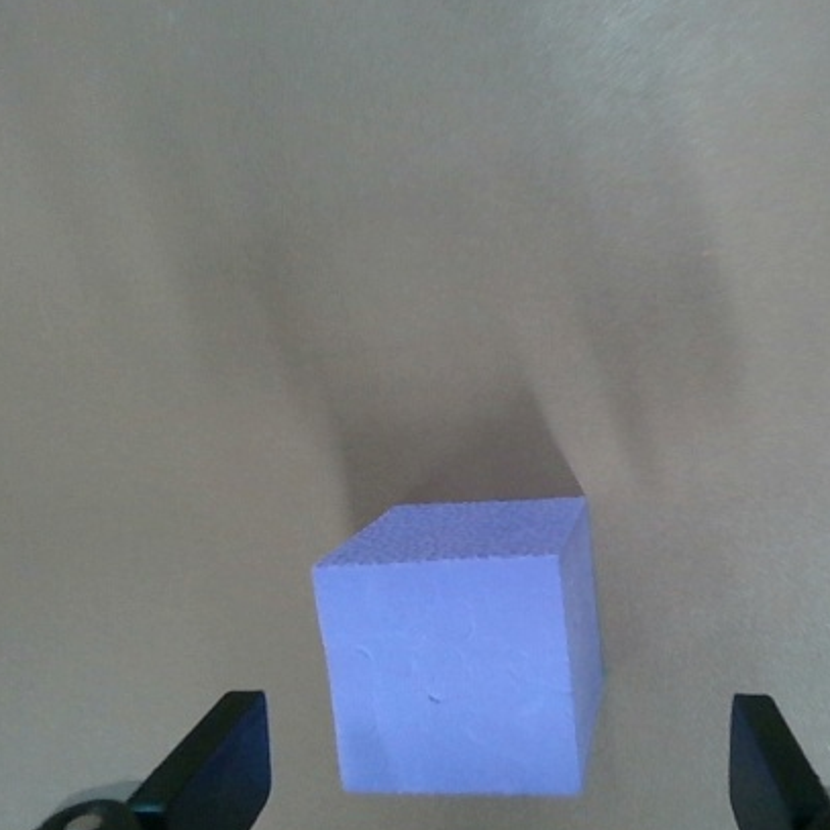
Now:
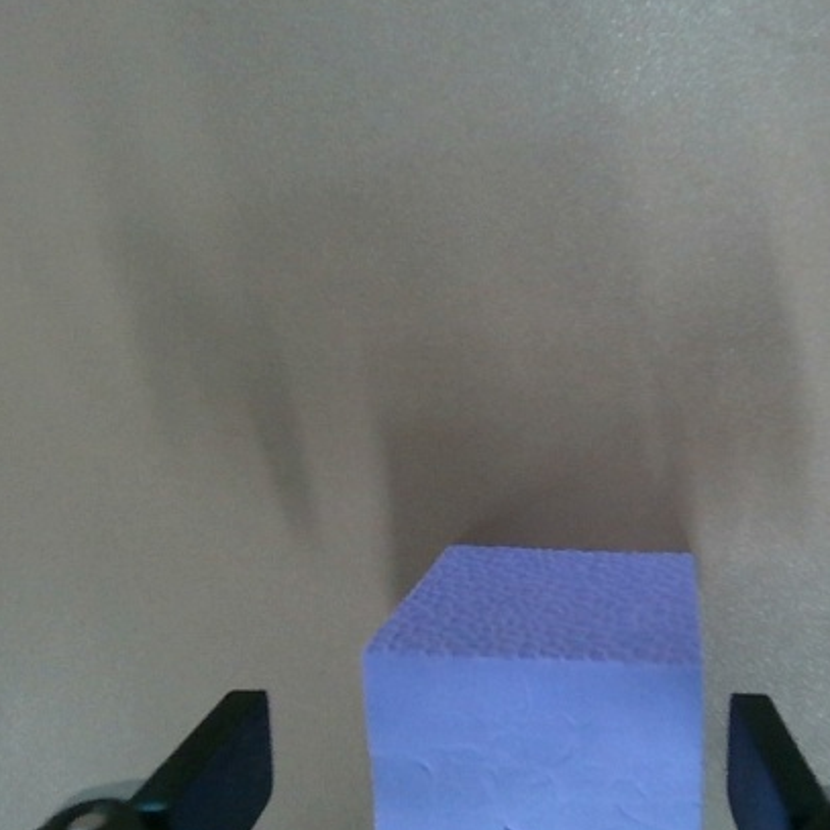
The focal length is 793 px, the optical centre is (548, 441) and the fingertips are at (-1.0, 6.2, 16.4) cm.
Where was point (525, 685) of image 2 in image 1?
[433, 582]
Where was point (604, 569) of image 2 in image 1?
[511, 510]
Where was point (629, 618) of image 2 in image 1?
[516, 534]
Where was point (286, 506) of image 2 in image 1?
[263, 488]
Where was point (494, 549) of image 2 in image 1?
[429, 505]
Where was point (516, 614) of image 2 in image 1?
[433, 539]
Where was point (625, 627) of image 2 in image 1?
[511, 539]
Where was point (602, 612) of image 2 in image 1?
[498, 533]
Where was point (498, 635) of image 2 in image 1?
[415, 551]
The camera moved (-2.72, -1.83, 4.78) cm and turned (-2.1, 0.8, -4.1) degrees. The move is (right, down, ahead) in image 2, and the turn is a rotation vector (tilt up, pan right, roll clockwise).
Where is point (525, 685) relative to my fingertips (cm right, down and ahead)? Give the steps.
In image 1: (433, 582)
Lens distortion: small
Corrected for the turn = (433, 582) rotated by (2.1, -0.8, 4.1) degrees = (414, 544)
Parallax in y = 544 - 685 = -141 px
Pixels from centre = 544 - 441 = 103 px
Depth = (focal length × move down - pixels from centre × move ahead) / parallax = (793 × (-1.83) - 103 × 4.78) / (-141) = (-1451.19 - 492.34) / (-141) = -1943.53 / (-141) = 13.8 cm
Right of the camera = (x - centre x) × depth / focal length = (525 - 548) × 13.8 / 793 = -0.4 cm
Down from the camera = (y - centre y) × depth / focal length = (685 - 441) × 13.8 / 793 = 4.2 cm
From the fingertips = (right, down, depth) - fingertips = (-0.4, 4.2, 13.8) - (-1.0, 6.2, 16.4) = (0.6, -2.0, -2.6) cm
Between the fingers? no
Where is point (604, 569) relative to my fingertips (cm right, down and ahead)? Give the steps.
In image 1: (511, 510)
Lens distortion: small
Corrected for the turn = (511, 510) rotated by (2.1, -0.8, 4.1) degrees = (496, 478)
Parallax in x = 496 - 604 = -108 px
Pixels from centre = 496 - 548 = -52 px
Depth = (focal length × move right - pixels from centre × move ahead) / parallax = (793 × (-2.72) - (-52) × 4.78) / (-108) = (-2156.96 - (-248.56)) / (-108) = -1908.4 / (-108) = 17.7 cm
Right of the camera = (x - centre x) × depth / focal length = (604 - 548) × 17.7 / 793 = 1.2 cm
Down from the camera = (y - centre y) × depth / focal length = (569 - 441) × 17.7 / 793 = 2.9 cm
From the fingertips = (right, down, depth) - fingertips = (1.2, 2.9, 17.7) - (-1.0, 6.2, 16.4) = (2.2, -3.3, 1.3) cm
Between the fingers? no
